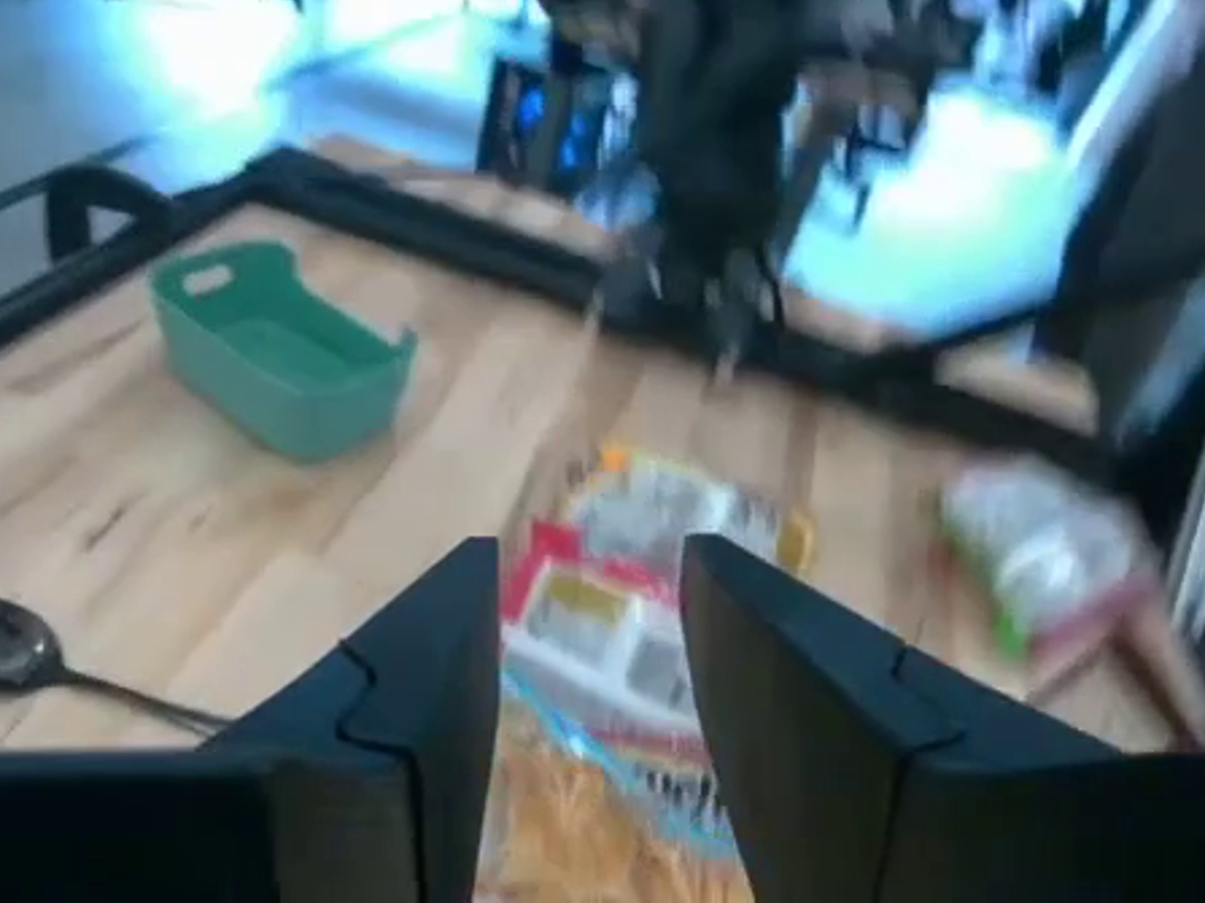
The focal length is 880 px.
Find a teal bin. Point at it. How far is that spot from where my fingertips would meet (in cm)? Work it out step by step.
Where the fingertips would meet: pixel (603, 579), depth ≈ 11.0 cm
Teal bin: pixel (297, 338), depth ≈ 58.3 cm
Forward = object depth − fingertip depth = 58.3 − 11.0 = 47.3 cm
Right of the fingertips ≈ -16.0 cm
Down from the fingertips ≈ -7.8 cm
Distance = √(forward² + right² + down²) = √(47.3² + (-16.0)² + (-7.8)²) = 50.5 cm
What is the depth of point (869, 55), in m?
0.368
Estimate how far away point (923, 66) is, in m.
0.359
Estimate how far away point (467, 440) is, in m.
0.544
